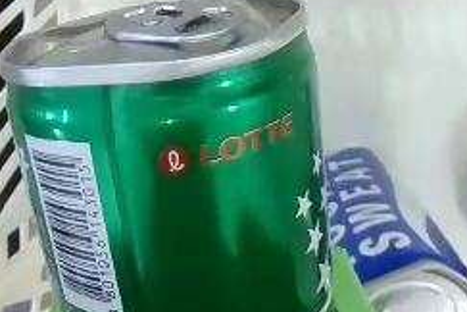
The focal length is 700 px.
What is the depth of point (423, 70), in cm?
29.3
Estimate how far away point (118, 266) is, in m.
0.100
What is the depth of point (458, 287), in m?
0.175
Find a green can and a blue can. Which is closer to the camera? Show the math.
Green can: pixel (166, 114), depth ≈ 9.2 cm
Blue can: pixel (414, 278), depth ≈ 17.7 cm
Depths: 9.2 < 17.7
Closer to the camera: green can
